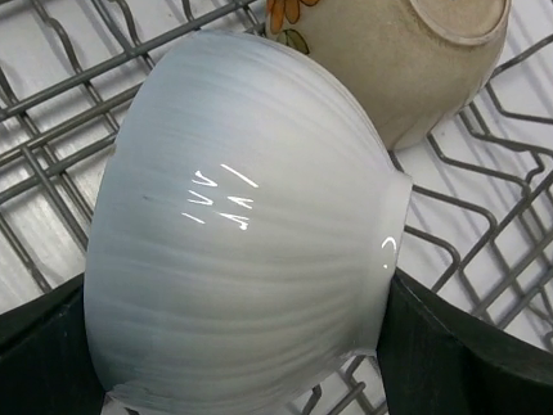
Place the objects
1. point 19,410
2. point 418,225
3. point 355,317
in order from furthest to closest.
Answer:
point 418,225 > point 355,317 > point 19,410

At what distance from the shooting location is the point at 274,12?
0.23 m

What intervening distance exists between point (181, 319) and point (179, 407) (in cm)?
2.9

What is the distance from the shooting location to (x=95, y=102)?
21.4cm

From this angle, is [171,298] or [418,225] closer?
[171,298]

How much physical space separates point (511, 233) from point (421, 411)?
0.23 metres

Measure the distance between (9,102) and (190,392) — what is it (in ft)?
0.49

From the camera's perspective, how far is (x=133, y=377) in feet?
0.38

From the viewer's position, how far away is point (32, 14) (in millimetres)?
210

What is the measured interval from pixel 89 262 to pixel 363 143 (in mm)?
72

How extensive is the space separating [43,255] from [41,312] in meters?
0.11

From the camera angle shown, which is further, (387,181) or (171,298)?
(387,181)

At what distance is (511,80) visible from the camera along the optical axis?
321mm

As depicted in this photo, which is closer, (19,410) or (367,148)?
(19,410)

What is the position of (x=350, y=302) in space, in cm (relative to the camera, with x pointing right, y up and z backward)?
(1.8, -2.3, -12.3)

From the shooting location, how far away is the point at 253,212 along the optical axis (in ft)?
0.35

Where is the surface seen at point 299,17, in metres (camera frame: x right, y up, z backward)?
(0.010, 0.082, -0.218)

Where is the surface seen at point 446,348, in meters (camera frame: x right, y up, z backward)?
(0.028, -0.024, -0.084)

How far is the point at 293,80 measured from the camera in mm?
122

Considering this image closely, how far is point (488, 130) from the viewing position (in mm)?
298

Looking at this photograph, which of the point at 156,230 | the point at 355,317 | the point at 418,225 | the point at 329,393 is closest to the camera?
the point at 156,230

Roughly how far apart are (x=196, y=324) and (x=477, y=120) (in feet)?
0.81

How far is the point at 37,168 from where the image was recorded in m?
0.19
